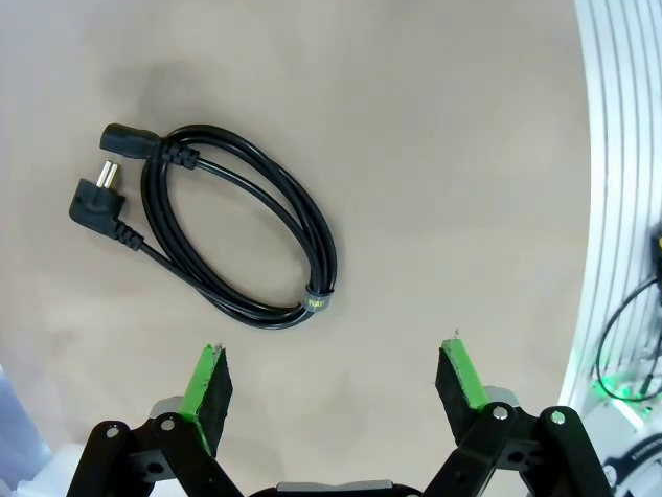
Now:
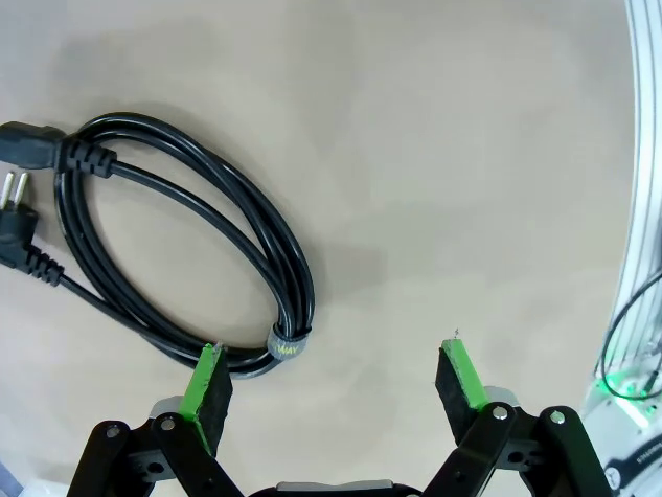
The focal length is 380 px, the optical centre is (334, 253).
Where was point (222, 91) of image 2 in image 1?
[275, 114]
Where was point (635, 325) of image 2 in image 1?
[628, 330]
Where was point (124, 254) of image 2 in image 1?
[194, 230]
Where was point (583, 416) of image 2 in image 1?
[582, 417]
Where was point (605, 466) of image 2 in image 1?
[603, 464]
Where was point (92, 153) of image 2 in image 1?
[182, 151]
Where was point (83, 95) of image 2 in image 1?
[170, 110]
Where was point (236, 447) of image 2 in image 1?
[265, 400]
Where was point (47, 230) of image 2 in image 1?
[130, 210]
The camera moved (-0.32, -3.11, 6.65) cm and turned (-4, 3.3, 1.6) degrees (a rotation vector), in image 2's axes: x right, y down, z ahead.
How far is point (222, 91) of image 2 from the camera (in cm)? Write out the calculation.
Match in image 1: (275, 114)
Lens distortion: too large to triangulate
Estimated depth ≈ 15.0 cm
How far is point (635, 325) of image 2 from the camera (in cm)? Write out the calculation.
Match in image 1: (628, 330)
Lens distortion: too large to triangulate
Estimated depth ≈ 41.4 cm
